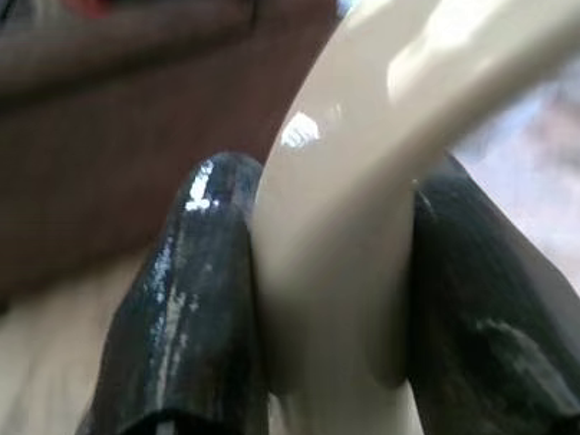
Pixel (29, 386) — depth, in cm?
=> Roughly 98.6 centimeters
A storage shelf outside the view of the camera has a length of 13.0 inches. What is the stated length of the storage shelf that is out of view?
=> The stated length of the storage shelf is 13.0 inches.
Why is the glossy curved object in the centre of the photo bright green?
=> The glossy curved object is not bright green; it is cream or beige.
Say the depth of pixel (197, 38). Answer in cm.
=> Roughly 94.0 centimeters
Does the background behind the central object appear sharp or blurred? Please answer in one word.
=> Blurred
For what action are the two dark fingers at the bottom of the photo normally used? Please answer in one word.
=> Gripping
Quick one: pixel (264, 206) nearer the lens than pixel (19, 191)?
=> Yes
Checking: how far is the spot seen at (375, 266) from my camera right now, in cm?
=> Roughly 6.5 centimeters
